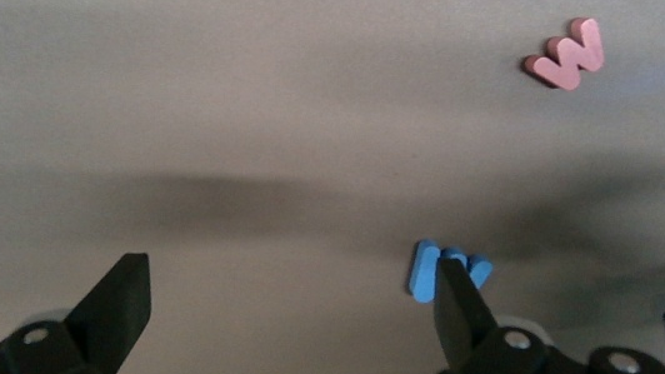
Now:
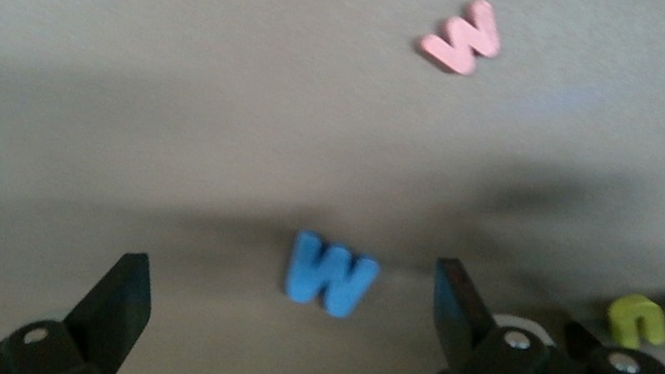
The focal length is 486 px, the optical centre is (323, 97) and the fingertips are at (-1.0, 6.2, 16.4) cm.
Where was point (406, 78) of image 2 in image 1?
[514, 96]
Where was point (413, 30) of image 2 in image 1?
[519, 50]
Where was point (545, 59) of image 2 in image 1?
[646, 66]
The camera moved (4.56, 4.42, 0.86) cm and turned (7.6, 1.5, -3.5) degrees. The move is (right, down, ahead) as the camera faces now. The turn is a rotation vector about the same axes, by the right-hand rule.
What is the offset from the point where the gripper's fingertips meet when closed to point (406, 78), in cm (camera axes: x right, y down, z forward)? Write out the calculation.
Same point in image 1: (514, 96)
Lens distortion: small
With the camera's turn undone = (514, 96) rotated by (-7.6, -1.5, 3.5) degrees = (499, 172)
Disparity in y = 172 - 78 = 94 px
Pixels from centre = 172 - 97 = 75 px
Depth = (focal length × move down - pixels from centre × move ahead) / disparity = (486 × 4.42 - 75 × 0.86) / 94 = (2148.12 - 64.5) / 94 = 2083.62 / 94 = 22.2 cm
Right of the camera = (x - centre x) × depth / focal length = (406 - 323) × 22.2 / 486 = 3.8 cm
Down from the camera = (y - centre y) × depth / focal length = (78 - 97) × 22.2 / 486 = -0.9 cm
Offset = (right, down, depth) - fingertips = (3.8, -0.9, 22.2) - (-1.0, 6.2, 16.4) = (4.8, -7.1, 5.8) cm
Is that point where the fingertips would close? no
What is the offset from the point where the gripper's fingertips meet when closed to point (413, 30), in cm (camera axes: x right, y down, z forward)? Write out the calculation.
Same point in image 1: (519, 50)
Lens distortion: small
With the camera's turn undone = (519, 50) rotated by (-7.6, -1.5, 3.5) degrees = (504, 126)
Disparity in y = 126 - 30 = 96 px
Pixels from centre = 126 - 97 = 29 px
Depth = (focal length × move down - pixels from centre × move ahead) / disparity = (486 × 4.42 - 29 × 0.86) / 96 = (2148.12 - 24.94) / 96 = 2123.18 / 96 = 22.1 cm
Right of the camera = (x - centre x) × depth / focal length = (413 - 323) × 22.1 / 486 = 4.1 cm
Down from the camera = (y - centre y) × depth / focal length = (30 - 97) × 22.1 / 486 = -3.0 cm
Offset = (right, down, depth) - fingertips = (4.1, -3.0, 22.1) - (-1.0, 6.2, 16.4) = (5.1, -9.2, 5.7) cm
Is that point where the fingertips would close? no
